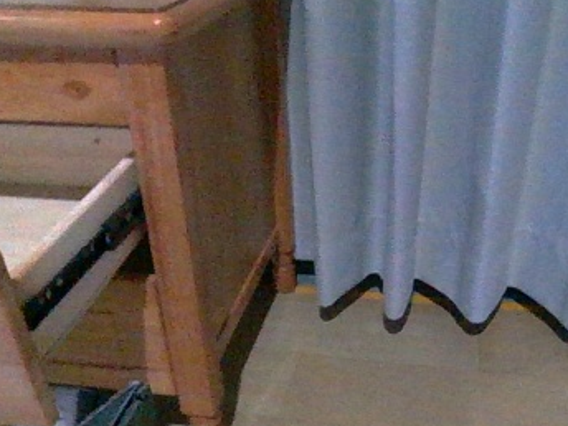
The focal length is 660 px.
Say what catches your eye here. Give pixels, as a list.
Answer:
- nightstand (83,22)

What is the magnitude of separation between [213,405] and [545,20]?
56.5 cm

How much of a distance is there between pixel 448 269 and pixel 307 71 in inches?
14.11

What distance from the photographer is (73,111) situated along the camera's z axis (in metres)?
0.556

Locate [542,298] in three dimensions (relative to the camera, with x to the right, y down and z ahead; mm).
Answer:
(378, 124, 921)

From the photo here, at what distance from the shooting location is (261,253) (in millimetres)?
851

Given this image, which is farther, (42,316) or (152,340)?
(152,340)

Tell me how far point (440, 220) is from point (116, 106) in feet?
1.737

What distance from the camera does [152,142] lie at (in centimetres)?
55.2

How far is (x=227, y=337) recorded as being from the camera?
2.384ft

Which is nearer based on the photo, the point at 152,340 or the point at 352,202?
the point at 152,340

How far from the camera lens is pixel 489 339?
941 mm

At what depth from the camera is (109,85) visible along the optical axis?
1.761ft

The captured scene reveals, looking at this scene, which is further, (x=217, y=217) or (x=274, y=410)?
(x=274, y=410)

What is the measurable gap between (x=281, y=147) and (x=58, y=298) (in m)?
0.458

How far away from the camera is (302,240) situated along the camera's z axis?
1015 mm

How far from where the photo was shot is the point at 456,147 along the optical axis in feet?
2.831

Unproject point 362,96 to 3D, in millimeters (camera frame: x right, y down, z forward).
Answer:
(105, -153, 877)
